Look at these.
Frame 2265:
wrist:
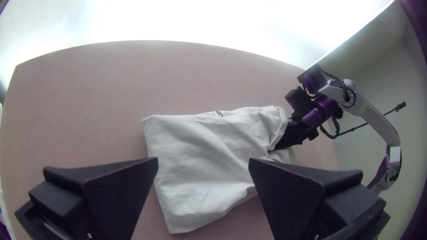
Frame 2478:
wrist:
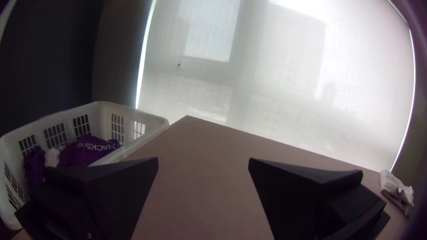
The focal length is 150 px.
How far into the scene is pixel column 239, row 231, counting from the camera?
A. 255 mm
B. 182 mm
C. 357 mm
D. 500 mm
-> B
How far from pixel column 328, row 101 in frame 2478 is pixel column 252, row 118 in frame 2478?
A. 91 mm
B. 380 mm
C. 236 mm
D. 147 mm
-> B
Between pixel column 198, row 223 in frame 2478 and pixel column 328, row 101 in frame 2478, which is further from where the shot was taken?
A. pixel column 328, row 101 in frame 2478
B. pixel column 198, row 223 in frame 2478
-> A
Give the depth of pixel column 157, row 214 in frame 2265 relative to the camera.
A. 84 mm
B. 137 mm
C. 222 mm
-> C
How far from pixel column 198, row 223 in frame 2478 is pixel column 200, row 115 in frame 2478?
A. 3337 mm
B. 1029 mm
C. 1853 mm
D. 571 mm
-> D
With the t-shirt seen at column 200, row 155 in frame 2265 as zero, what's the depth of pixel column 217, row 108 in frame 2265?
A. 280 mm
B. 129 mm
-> B
